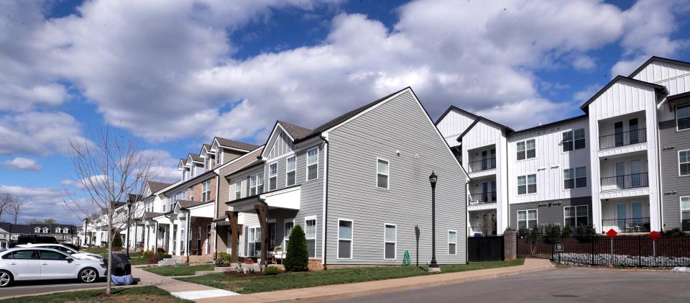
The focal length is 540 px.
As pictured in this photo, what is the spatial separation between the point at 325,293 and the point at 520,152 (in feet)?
101

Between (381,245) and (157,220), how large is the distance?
24.1 metres

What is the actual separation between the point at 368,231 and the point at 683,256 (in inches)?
635

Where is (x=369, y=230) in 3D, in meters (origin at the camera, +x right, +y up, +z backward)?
(1.16, -3.80, -26.19)

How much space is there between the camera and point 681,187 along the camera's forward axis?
32.3 meters

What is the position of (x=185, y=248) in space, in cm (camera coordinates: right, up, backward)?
(-1102, -672, -3769)

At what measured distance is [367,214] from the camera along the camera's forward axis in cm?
2625

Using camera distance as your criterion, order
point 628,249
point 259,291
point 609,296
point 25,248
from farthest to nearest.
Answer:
point 628,249 > point 25,248 > point 259,291 > point 609,296

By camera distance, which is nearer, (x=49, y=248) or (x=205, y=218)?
(x=49, y=248)

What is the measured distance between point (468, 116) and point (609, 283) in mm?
30749

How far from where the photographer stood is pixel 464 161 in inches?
1817

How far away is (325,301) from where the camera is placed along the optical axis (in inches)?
589

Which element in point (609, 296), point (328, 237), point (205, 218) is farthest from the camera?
point (205, 218)

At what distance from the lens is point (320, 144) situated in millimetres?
25312

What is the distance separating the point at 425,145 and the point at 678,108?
16.3 metres

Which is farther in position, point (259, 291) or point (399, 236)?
point (399, 236)

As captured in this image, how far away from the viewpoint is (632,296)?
14.0m

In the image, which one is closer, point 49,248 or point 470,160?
point 49,248

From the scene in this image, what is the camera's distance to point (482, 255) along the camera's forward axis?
3331 centimetres

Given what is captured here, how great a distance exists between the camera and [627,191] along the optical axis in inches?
1364

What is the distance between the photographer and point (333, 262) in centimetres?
2441

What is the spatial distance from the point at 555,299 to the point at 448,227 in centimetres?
1745

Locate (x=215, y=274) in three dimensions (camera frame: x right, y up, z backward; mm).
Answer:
(-5390, -5135, -22750)
